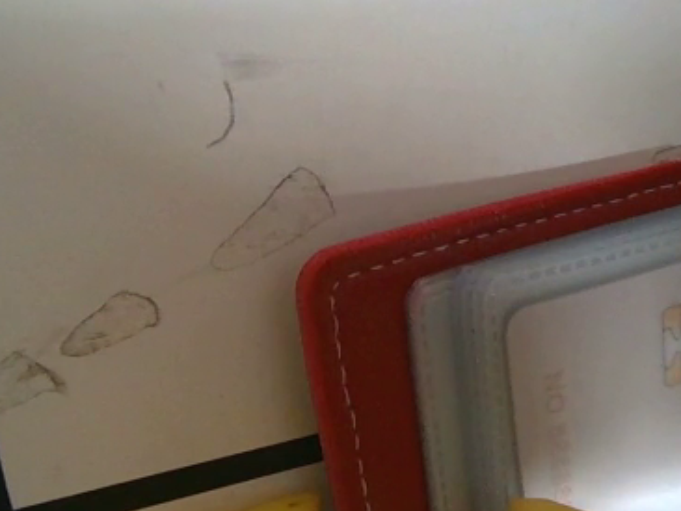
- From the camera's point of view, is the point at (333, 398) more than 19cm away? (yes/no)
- No
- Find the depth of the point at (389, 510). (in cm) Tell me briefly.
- Around 8.8cm.
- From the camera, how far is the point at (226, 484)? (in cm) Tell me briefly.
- Roughly 9.0cm from the viewpoint.
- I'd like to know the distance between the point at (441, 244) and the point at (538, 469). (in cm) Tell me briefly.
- They're about 3.2cm apart.
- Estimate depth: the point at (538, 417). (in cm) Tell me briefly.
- 8.9cm.
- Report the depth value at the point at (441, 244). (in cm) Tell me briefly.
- I'd estimate 8.5cm.
